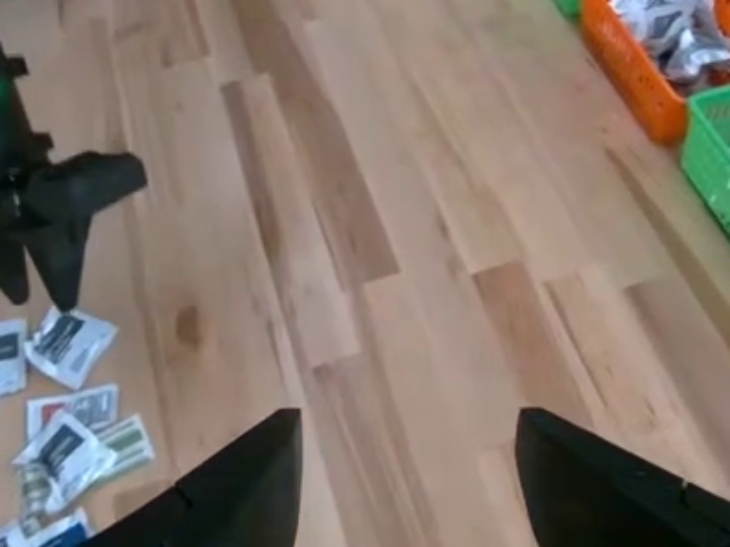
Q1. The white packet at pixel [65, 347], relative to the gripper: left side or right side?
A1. left

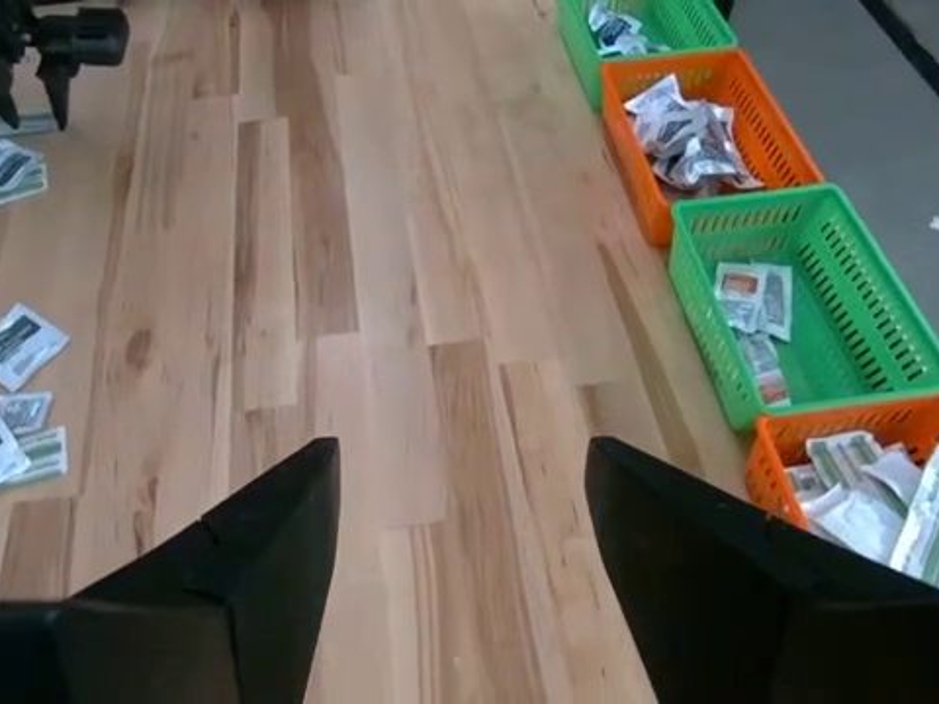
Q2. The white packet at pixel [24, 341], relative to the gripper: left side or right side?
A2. left

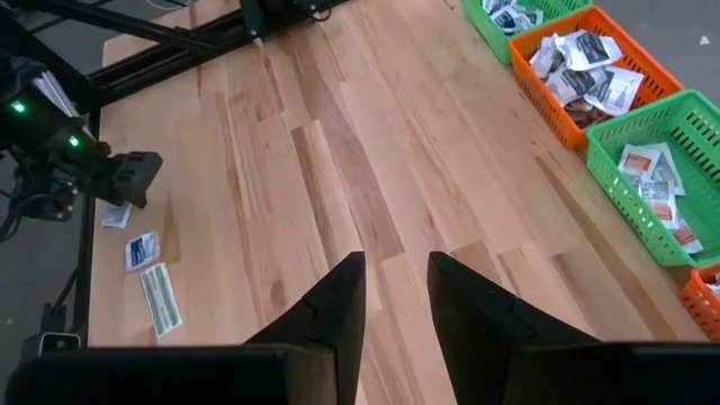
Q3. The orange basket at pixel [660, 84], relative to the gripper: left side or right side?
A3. right

